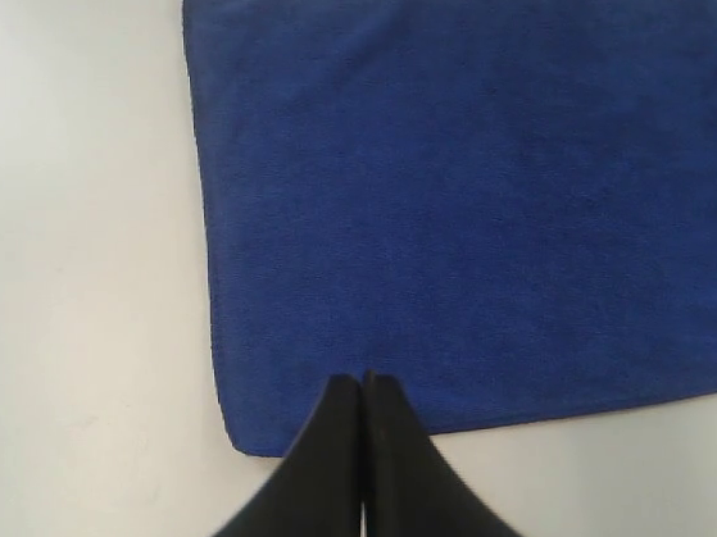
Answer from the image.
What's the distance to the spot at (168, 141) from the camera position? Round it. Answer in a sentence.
It's 38 cm away.
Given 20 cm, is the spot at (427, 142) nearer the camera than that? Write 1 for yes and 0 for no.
0
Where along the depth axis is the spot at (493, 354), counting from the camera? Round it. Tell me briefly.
35 cm or so.
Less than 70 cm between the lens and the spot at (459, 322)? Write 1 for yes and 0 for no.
1
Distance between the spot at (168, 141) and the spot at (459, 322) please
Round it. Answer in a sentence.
The distance is about 20 cm.
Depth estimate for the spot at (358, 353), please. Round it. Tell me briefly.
Maybe 34 cm.
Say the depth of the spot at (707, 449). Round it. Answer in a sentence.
It's 35 cm away.
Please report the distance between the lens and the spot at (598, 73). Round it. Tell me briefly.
Somewhere near 39 cm.
